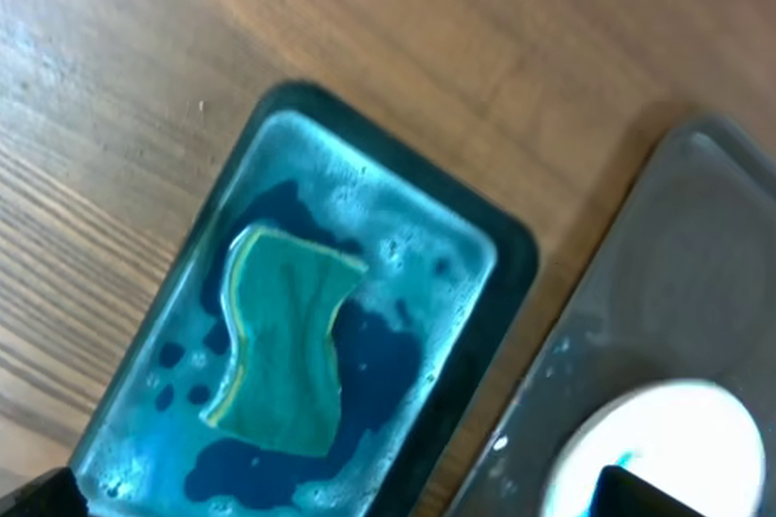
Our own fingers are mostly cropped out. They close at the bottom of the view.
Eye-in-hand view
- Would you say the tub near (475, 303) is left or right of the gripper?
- I'd say right.
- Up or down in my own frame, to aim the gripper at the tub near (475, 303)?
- Go down.
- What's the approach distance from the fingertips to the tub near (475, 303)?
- The tub near (475, 303) is 24.8 centimeters ahead.
